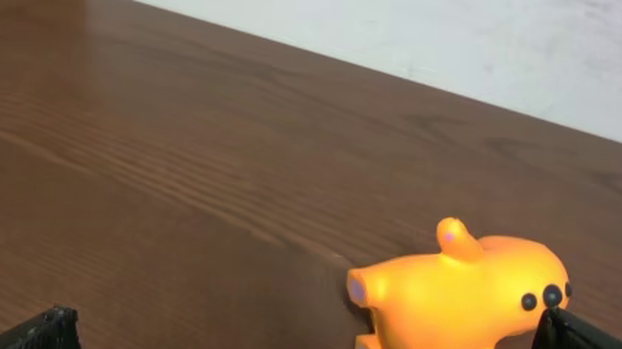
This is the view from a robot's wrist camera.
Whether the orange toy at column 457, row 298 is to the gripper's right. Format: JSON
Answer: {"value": true}
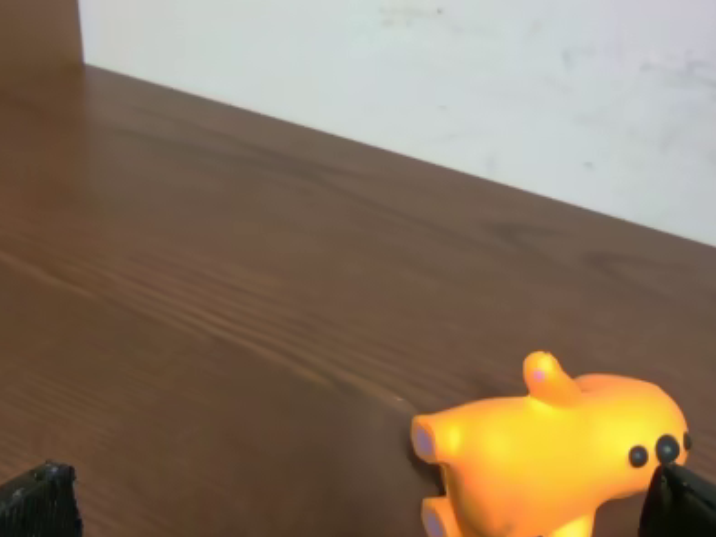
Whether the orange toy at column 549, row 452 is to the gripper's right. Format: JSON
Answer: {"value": true}
